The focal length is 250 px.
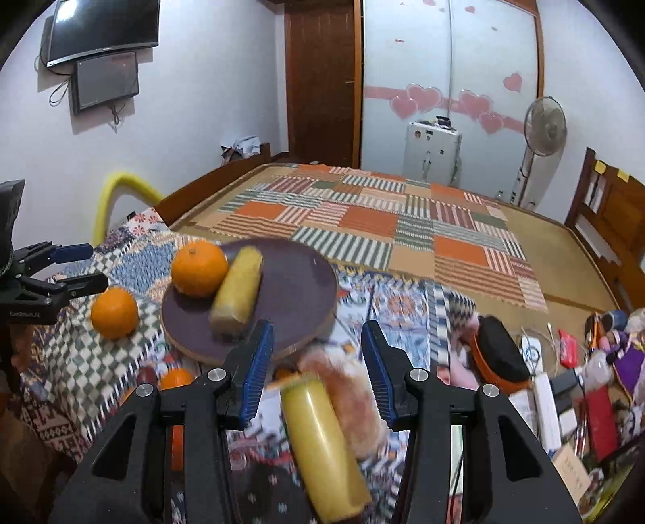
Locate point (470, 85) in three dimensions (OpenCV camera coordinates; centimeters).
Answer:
(118.2, -138.4, 123.1)

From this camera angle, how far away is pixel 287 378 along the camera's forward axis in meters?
0.201

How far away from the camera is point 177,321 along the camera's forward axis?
22.6cm

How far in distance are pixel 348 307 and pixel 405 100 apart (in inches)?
77.64

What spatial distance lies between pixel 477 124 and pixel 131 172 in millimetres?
2414

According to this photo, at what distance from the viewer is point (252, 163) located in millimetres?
1241

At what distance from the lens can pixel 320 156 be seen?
103.97 inches

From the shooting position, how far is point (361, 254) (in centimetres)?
65.9

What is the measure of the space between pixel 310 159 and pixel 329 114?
599mm

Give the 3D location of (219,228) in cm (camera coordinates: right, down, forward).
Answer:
(-32.1, -13.2, 79.3)

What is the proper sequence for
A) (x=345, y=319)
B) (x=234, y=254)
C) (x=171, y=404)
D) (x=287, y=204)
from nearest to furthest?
(x=171, y=404) < (x=345, y=319) < (x=234, y=254) < (x=287, y=204)

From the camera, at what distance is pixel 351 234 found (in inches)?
29.06

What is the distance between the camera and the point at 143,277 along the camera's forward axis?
312 mm

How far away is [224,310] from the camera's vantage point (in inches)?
8.19

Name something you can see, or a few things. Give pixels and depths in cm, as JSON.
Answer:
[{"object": "dark purple plate", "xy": [298, 290], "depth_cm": 26.8}, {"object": "loose orange", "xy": [114, 312], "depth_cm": 19.9}]

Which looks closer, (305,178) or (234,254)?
(234,254)

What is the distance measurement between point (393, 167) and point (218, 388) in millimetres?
2156

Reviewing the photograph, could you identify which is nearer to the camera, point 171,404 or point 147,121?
point 171,404
